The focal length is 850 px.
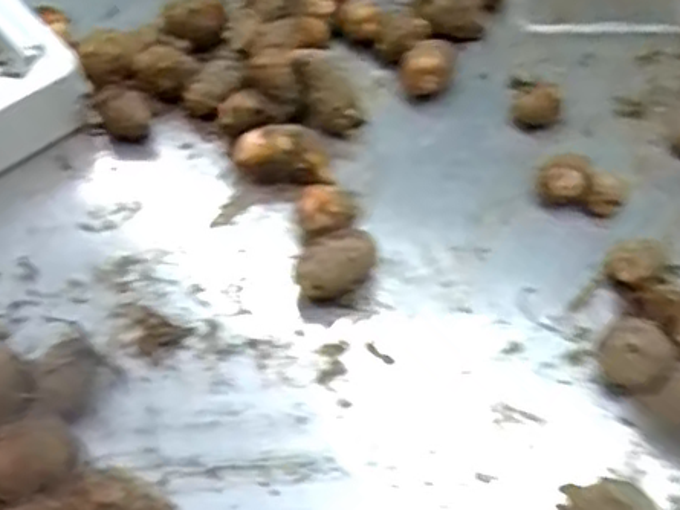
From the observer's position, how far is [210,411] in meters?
0.560

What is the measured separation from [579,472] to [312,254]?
0.728ft

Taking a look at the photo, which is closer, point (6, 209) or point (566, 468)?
point (566, 468)

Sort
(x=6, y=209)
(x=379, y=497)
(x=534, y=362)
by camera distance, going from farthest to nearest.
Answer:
(x=6, y=209), (x=534, y=362), (x=379, y=497)

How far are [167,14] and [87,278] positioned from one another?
243 millimetres

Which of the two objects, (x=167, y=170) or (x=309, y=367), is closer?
(x=309, y=367)

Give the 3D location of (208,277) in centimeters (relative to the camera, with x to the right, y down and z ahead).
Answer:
(-9.6, 1.6, 61.7)

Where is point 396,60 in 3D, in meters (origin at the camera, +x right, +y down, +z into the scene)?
(0.048, -0.167, 0.737)

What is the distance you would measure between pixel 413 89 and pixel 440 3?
87 millimetres

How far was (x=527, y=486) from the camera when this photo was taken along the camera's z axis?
0.537m

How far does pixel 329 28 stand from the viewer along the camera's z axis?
73.2 centimetres

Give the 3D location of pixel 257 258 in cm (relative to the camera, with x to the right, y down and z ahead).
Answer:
(-6.1, 0.3, 63.1)

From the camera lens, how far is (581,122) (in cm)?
72.7

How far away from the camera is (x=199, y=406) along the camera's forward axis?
1.841 feet

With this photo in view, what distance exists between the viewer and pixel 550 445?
55.4cm

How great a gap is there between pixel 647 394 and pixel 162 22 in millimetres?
475

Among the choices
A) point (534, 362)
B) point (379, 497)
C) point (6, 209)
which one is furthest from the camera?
point (6, 209)

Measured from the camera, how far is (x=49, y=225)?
2.093ft

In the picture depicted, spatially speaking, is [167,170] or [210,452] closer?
[210,452]

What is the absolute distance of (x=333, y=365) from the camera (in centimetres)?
58.4

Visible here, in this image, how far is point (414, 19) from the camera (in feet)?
2.329

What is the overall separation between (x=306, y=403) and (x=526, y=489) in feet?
0.488

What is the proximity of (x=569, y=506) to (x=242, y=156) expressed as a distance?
336mm
